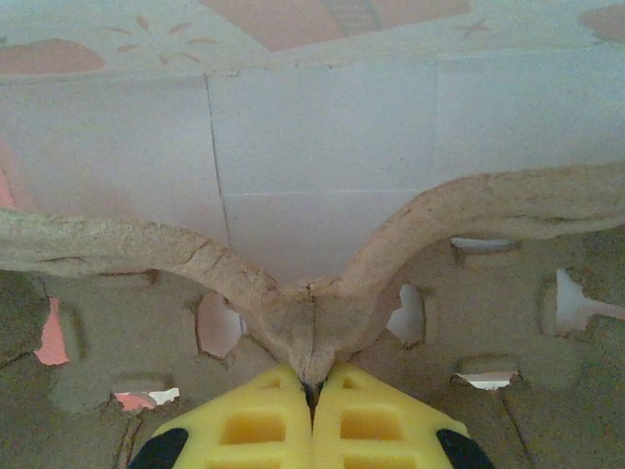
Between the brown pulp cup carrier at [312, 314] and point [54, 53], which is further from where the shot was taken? Point [54, 53], I'd say.
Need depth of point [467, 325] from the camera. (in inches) It's roughly 4.5 in from the lens.
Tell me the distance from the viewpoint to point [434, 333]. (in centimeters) It's roughly 11.4 cm from the lens.
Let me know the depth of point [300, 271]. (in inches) The depth is 5.2 in.
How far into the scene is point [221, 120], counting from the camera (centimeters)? 11.3 cm, roughly.
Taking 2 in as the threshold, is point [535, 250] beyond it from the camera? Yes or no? yes
